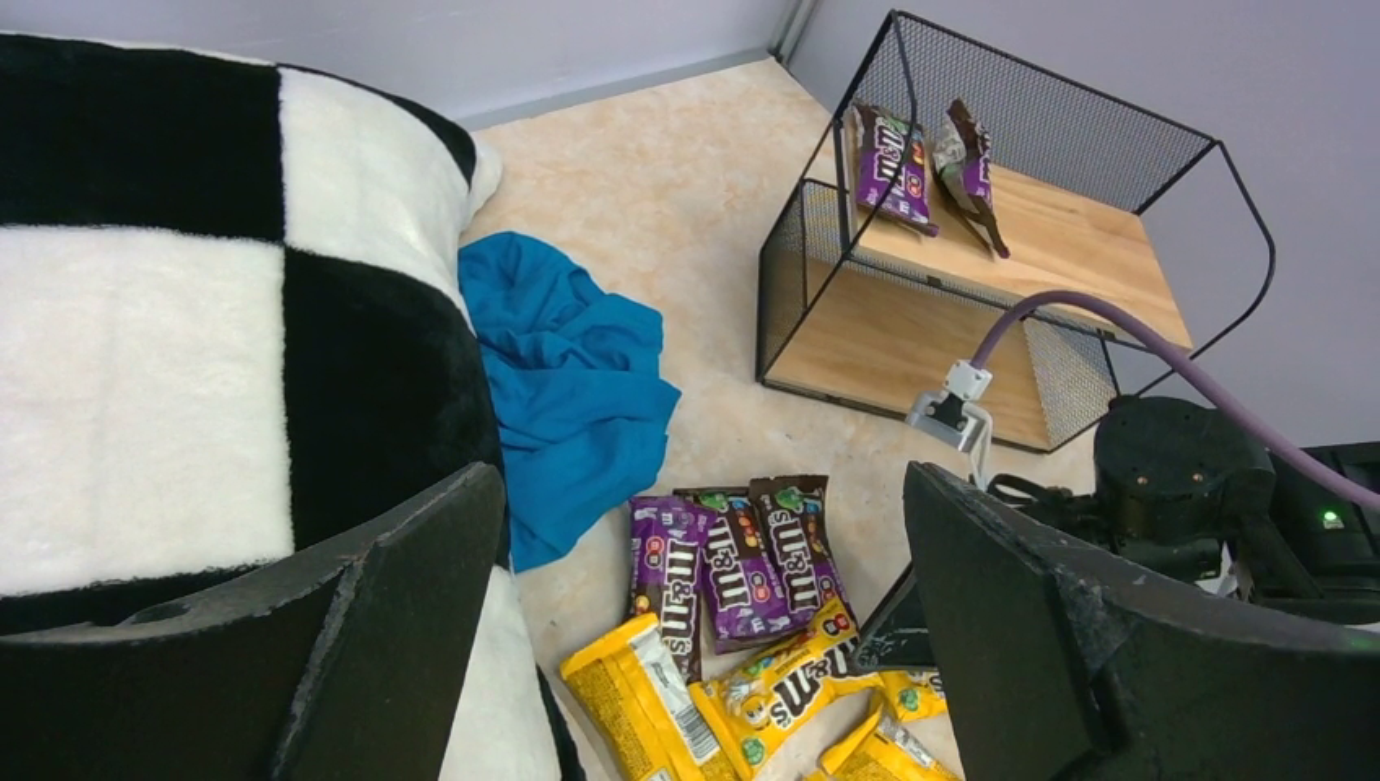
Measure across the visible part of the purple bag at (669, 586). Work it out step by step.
True size ~ 10.0 cm
Opposite edges: (669, 651), (671, 496)
Size in pixels = sqrt((671 - 669)**2 + (651 - 496)**2) = 155 px
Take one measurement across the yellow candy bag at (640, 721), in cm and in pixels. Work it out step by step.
True size ~ 5.3 cm
Opposite edges: (607, 739), (689, 696)
Size in pixels = sqrt((689 - 607)**2 + (739 - 696)**2) = 93 px
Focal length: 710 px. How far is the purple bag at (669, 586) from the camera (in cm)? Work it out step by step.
Distance from the camera = focal length * true size / size in pixels = 710 * 10.0 / 155 = 45.8 cm
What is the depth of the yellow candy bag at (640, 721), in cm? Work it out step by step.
Distance from the camera = focal length * true size / size in pixels = 710 * 5.3 / 93 = 40.5 cm
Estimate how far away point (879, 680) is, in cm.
46.6
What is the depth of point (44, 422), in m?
0.235
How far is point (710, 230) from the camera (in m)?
0.677
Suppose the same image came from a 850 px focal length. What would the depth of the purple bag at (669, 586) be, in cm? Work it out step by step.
Distance from the camera = focal length * true size / size in pixels = 850 * 10.0 / 155 = 54.8 cm
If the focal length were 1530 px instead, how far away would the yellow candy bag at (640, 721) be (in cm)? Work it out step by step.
Distance from the camera = focal length * true size / size in pixels = 1530 * 5.3 / 93 = 87.2 cm
